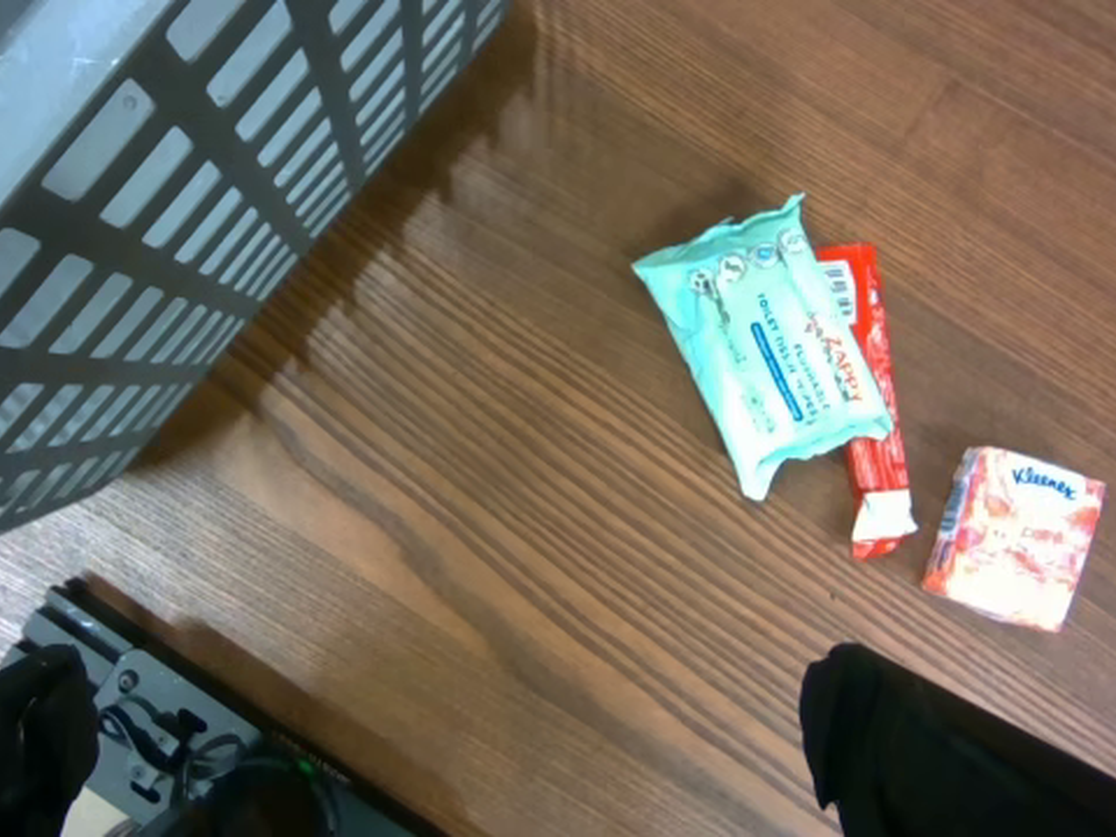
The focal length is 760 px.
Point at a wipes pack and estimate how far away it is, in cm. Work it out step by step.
Location: (766, 340)
Edges: (716, 228), (824, 452)
Span in the image = √((824 − 716)² + (452 − 228)²) = 249 px
True span ≈ 11.5 cm
Depth = focal length × true span ÷ span in the image = 760 × 11.5 ÷ 249 = 35.1 cm
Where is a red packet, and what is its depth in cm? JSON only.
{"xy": [847, 263], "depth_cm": 36.8}
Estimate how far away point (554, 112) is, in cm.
37.8
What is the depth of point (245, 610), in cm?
37.7
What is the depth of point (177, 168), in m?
0.17
